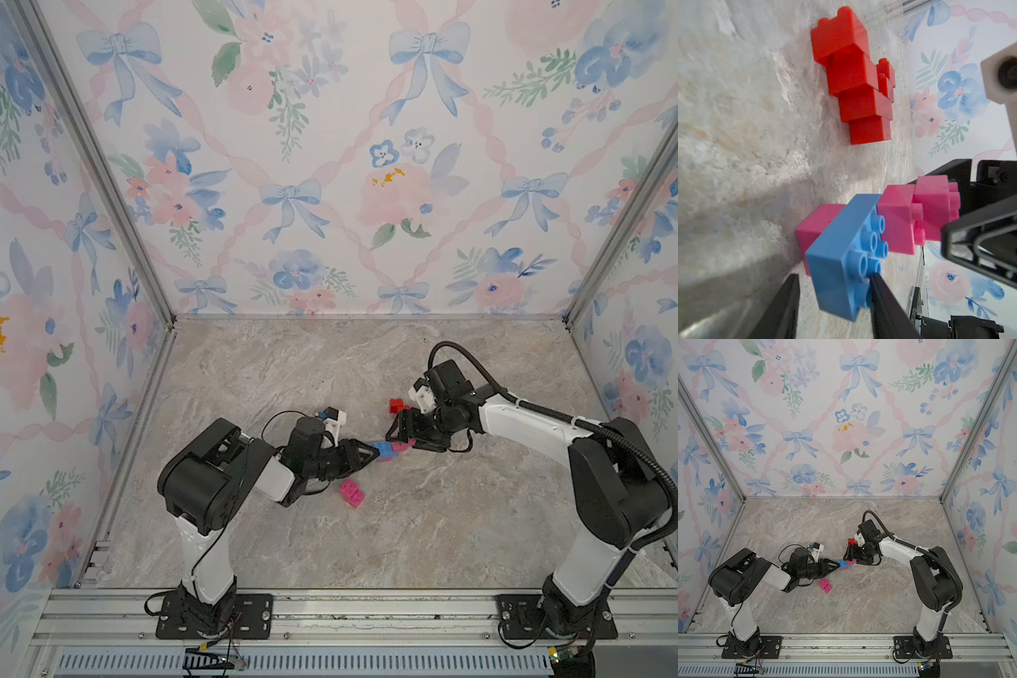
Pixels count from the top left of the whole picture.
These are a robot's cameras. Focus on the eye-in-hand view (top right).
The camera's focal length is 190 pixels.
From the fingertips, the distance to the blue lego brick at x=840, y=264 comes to 0.026 m.
